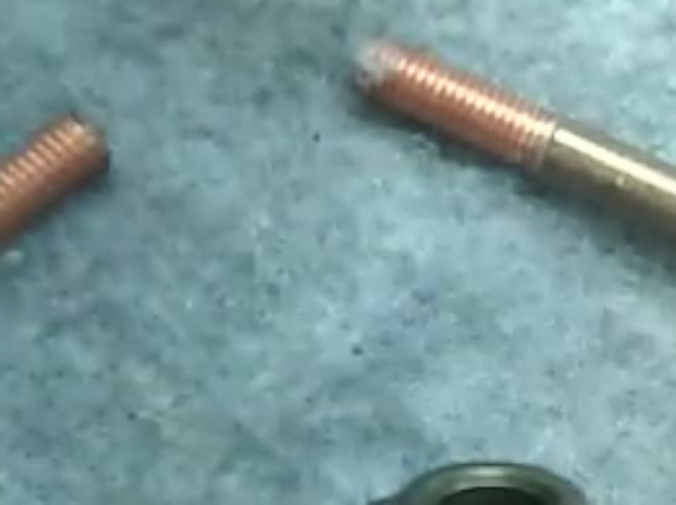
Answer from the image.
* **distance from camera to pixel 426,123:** 0.169 m
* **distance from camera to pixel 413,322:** 0.164 m
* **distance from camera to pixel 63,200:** 0.171 m
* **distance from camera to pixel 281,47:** 0.173 m
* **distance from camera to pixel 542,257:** 0.164 m
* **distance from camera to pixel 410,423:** 0.162 m
